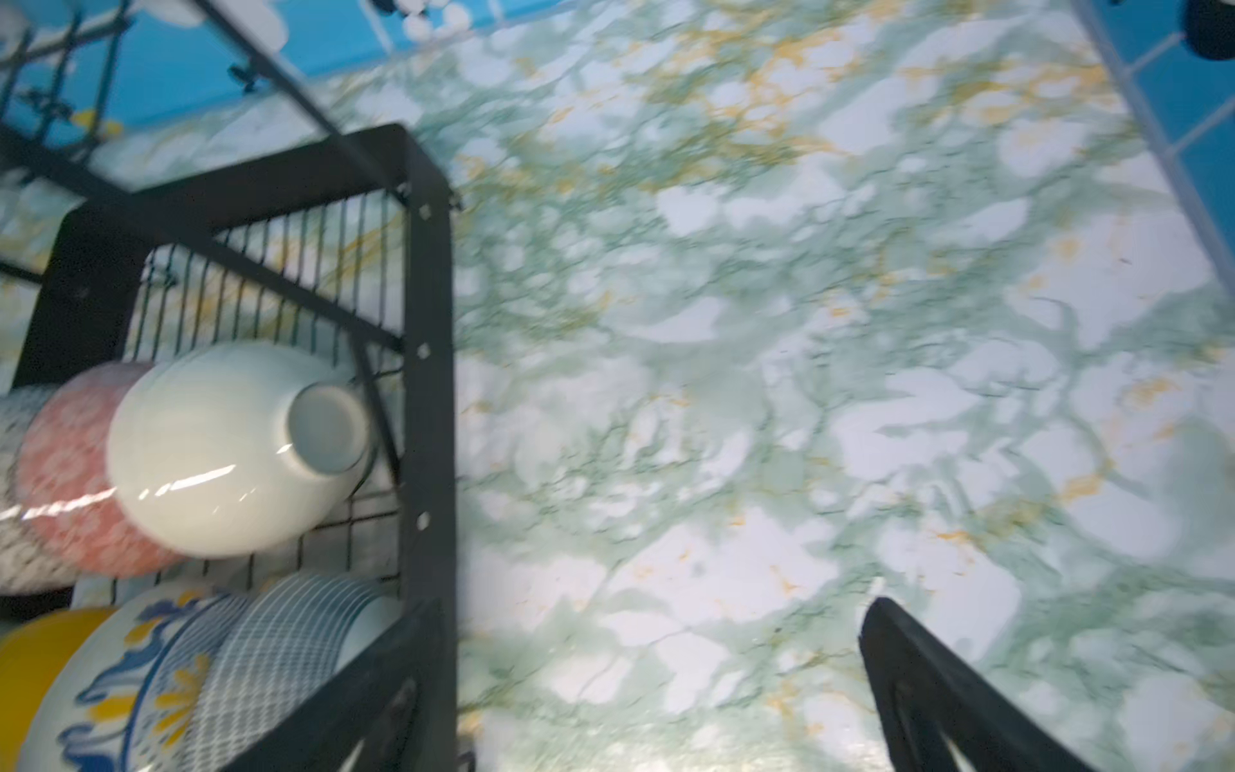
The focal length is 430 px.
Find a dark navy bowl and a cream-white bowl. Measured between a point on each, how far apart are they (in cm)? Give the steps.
Dark navy bowl: pixel (282, 642), depth ≈ 18.5 cm
Cream-white bowl: pixel (213, 446), depth ≈ 20.6 cm
Offset in the image plane ≈ 9.1 cm
Depth offset = 20.6 - 18.5 = 2.1 cm
Straight-line distance = √(offset in the image plane² + depth offset²) = √(9.1² + 2.1²) = 9.3 cm
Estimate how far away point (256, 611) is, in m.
0.189
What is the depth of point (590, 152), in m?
0.356
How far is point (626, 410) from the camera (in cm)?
29.6
